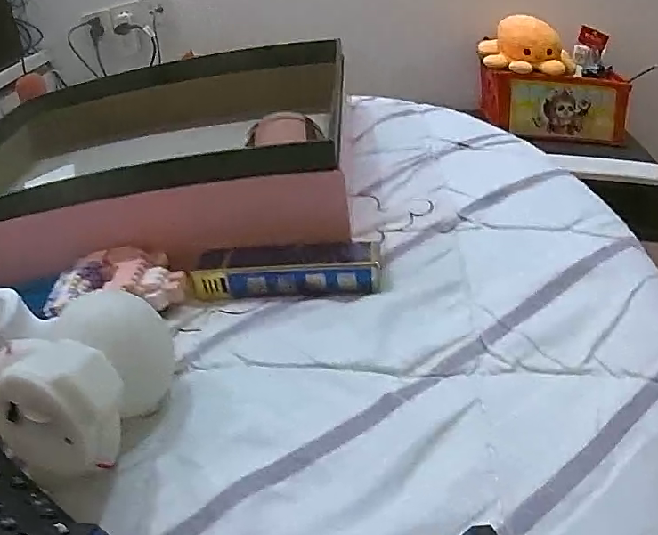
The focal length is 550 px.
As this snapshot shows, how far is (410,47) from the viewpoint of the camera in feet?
4.20

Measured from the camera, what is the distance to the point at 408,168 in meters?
0.32

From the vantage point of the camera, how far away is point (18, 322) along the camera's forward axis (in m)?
0.18

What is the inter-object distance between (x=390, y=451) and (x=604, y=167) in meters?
1.08

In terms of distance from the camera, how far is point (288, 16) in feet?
4.11

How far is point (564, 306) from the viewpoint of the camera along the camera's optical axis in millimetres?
205

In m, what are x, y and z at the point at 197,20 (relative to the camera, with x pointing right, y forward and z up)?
(-0.309, 1.266, 0.638)

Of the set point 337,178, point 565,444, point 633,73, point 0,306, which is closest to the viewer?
point 565,444

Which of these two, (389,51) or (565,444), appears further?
(389,51)

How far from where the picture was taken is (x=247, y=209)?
232mm

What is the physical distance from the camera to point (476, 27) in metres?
1.23

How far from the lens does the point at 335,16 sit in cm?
125.1

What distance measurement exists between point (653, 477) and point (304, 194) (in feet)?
0.55

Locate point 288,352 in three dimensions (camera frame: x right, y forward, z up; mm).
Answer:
(-14, 197, -31)

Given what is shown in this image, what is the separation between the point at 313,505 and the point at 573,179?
0.837ft

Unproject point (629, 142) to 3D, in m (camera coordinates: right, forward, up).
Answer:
(0.710, 1.151, 0.331)

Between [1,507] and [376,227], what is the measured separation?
0.664ft

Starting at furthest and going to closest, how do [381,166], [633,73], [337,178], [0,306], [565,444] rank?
1. [633,73]
2. [381,166]
3. [337,178]
4. [0,306]
5. [565,444]

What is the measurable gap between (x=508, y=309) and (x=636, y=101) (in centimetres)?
139.7

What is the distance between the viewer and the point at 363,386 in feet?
0.59

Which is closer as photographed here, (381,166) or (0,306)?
(0,306)

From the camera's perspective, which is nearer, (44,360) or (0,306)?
(44,360)

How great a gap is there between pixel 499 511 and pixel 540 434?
32 mm
